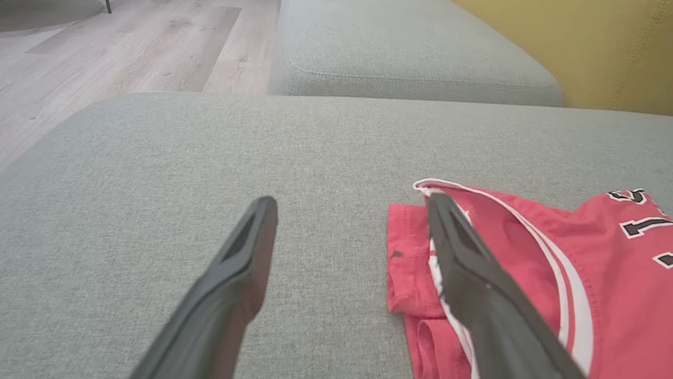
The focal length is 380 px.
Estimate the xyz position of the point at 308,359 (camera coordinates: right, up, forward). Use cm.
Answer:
(-1.5, -9.2, 21.0)

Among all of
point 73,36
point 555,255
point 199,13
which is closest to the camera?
point 555,255

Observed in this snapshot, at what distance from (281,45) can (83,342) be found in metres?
0.69

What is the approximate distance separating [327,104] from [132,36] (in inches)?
64.30

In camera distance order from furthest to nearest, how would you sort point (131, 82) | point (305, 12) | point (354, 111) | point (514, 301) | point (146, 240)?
point (131, 82) → point (305, 12) → point (354, 111) → point (146, 240) → point (514, 301)

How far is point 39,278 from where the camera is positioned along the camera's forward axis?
24.0 centimetres

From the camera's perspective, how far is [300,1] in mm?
1000

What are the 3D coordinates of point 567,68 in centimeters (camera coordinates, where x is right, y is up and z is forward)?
(47.8, 25.0, 75.4)

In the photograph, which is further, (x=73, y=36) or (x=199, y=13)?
(x=199, y=13)

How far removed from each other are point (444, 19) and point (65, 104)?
44.62 inches

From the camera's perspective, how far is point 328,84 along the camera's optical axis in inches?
25.43

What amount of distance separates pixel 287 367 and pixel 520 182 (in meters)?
0.25

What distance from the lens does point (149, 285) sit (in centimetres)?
23.8

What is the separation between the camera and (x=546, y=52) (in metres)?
0.81

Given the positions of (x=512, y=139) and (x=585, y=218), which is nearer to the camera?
(x=585, y=218)

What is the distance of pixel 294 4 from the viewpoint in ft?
3.24

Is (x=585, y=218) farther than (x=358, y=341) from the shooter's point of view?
Yes

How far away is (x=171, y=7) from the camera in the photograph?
7.040 ft

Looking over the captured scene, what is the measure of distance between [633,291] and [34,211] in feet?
1.34

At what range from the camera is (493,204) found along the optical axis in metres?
0.25

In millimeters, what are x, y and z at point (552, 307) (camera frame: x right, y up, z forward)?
(121, -66, 211)

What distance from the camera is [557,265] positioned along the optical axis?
0.720ft

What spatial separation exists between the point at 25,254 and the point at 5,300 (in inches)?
1.46
